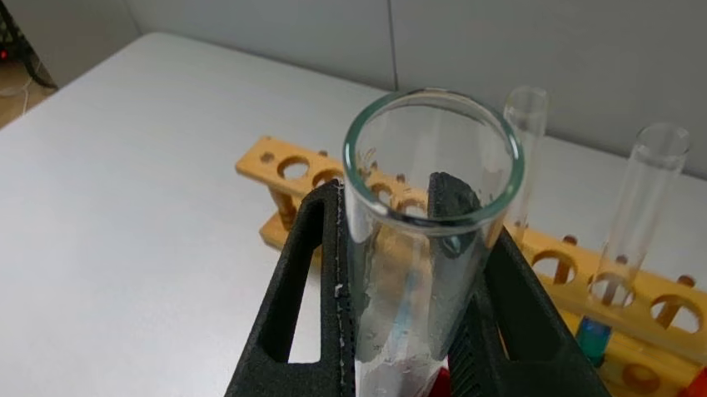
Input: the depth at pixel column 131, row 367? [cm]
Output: 37.3 cm.
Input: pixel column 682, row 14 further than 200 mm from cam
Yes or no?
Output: Yes.
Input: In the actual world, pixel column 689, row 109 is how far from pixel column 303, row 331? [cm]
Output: 32.5 cm.
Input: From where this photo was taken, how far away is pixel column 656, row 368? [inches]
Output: 12.3 in.
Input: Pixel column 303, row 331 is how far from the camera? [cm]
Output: 37.6 cm.
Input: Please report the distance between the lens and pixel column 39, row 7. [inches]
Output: 35.1 in.
